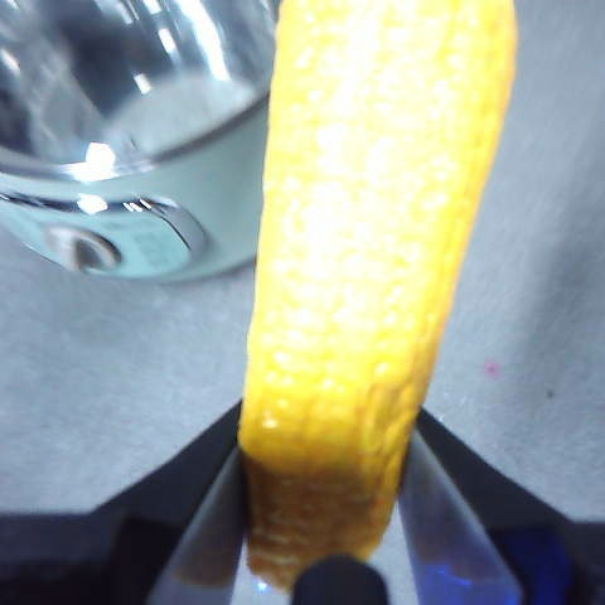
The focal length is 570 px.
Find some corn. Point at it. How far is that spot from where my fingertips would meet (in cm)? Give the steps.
Where the fingertips would meet: at (332, 410), depth: about 13.4 cm
Corn: at (361, 277), depth: about 10.5 cm
Ahead = object depth - fingertip depth = 10.5 - 13.4 = -2.9 cm
Right of the fingertips: about 0.5 cm
Down from the fingertips: about -3.0 cm
Distance = sqrt(ahead^2 + right^2 + down^2) = sqrt((-2.9)^2 + 0.5^2 + (-3.0)^2) = 4.2 cm
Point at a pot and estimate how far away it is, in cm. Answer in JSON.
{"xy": [132, 188], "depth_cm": 27.6}
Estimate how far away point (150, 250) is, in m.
0.318
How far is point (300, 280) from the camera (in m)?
0.106
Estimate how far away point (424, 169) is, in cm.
9.9
